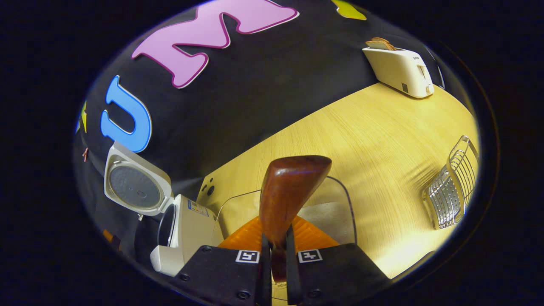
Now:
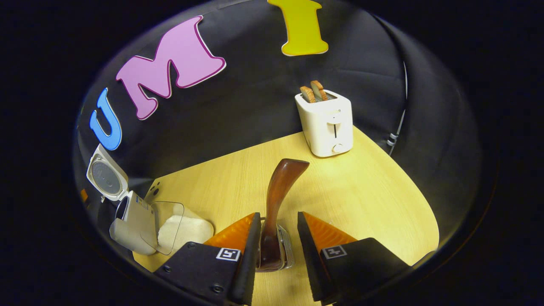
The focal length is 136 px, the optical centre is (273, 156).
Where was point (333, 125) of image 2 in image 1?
[420, 67]
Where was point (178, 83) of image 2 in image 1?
[240, 29]
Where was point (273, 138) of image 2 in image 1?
[355, 94]
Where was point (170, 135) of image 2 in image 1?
[228, 103]
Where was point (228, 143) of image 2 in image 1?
[309, 103]
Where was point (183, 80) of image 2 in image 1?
[246, 27]
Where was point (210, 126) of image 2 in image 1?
[287, 81]
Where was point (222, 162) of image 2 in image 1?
[307, 127]
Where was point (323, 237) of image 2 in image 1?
on the gripper
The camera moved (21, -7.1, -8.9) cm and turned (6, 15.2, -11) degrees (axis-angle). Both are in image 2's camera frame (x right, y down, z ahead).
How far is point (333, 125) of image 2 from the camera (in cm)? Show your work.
Match in image 1: (420, 67)
Lens distortion: too large to triangulate
Estimated depth: about 28.8 cm
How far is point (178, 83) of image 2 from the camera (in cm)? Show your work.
Match in image 1: (240, 29)
Lens distortion: too large to triangulate
Estimated depth: about 26.1 cm
